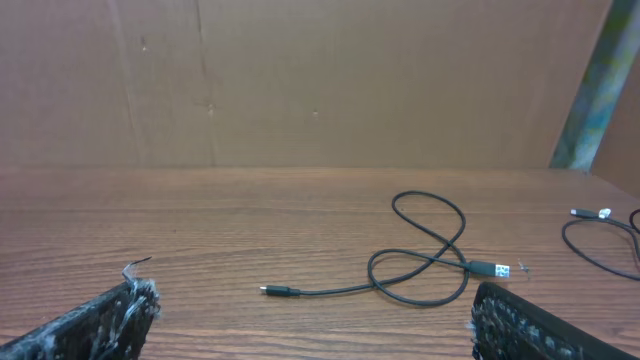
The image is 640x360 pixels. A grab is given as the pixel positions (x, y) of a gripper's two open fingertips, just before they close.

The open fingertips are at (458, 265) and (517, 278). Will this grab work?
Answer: Yes

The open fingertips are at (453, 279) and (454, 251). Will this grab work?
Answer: No

